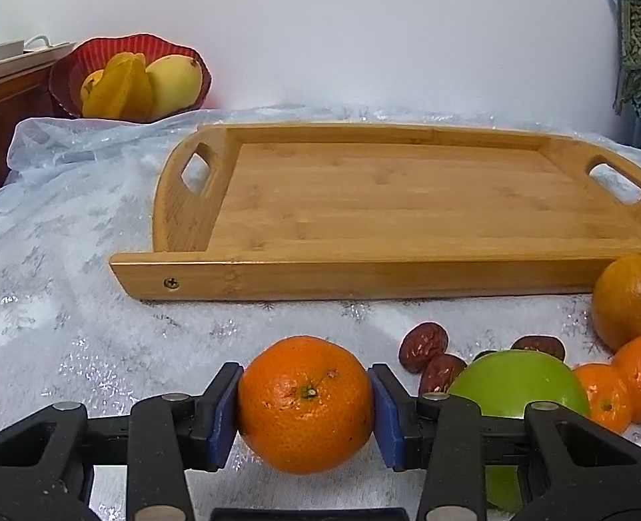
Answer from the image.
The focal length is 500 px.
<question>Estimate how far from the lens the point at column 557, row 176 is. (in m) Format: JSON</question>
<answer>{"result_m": 0.411}</answer>
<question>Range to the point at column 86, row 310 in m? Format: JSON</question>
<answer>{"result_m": 0.247}</answer>
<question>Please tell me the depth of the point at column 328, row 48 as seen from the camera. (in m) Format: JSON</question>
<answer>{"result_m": 0.732}</answer>
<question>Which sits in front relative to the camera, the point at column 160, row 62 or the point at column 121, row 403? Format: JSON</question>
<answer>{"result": "point at column 121, row 403"}</answer>
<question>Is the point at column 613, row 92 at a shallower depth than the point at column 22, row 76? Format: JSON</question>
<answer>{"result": false}</answer>
